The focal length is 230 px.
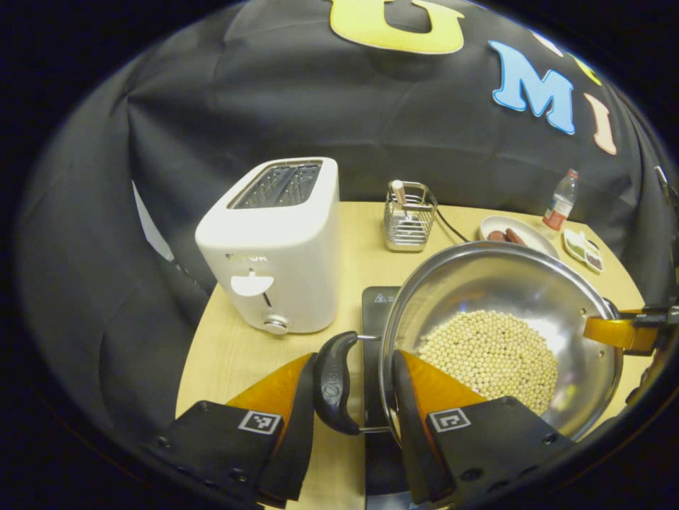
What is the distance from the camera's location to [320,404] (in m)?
0.097

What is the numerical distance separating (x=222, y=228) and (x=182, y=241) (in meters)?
0.661

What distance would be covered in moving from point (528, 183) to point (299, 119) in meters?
0.687

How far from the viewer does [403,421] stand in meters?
0.071

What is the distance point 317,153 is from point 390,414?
55.0cm

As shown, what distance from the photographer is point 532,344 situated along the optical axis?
0.171 m

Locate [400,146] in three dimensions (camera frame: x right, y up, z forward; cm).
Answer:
(14.2, 29.5, 46.8)

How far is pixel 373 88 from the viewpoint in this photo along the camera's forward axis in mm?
364

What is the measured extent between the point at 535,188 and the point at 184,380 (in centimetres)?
100.8

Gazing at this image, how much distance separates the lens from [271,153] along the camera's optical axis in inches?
19.10

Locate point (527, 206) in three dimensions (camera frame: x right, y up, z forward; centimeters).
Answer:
(62.3, 18.8, 54.1)

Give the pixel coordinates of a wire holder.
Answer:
(410, 215)

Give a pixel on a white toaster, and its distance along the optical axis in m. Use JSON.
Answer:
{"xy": [274, 248], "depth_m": 0.193}

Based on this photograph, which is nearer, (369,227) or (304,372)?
(304,372)

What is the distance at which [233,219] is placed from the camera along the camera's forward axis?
0.669 ft

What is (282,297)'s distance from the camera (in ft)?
0.775

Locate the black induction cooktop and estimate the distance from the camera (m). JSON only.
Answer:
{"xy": [375, 312], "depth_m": 0.264}

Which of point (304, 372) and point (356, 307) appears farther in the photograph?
point (356, 307)

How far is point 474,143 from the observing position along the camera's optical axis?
0.435 meters

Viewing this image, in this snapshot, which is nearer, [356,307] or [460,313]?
[460,313]

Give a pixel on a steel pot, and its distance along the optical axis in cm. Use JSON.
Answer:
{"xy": [521, 283], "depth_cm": 21.3}
